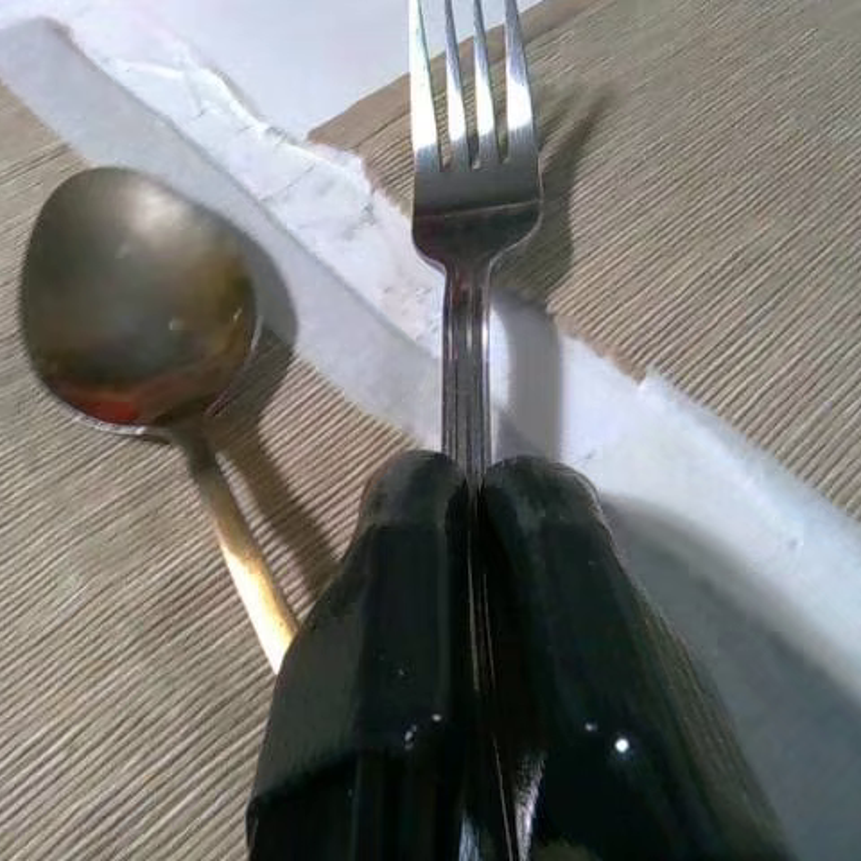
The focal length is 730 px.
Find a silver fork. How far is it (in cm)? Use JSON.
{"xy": [476, 192], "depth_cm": 14.6}
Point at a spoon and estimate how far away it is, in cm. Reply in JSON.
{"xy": [137, 296], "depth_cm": 13.3}
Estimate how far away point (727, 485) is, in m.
0.11
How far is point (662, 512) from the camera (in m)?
0.11
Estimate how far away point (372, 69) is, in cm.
17.4
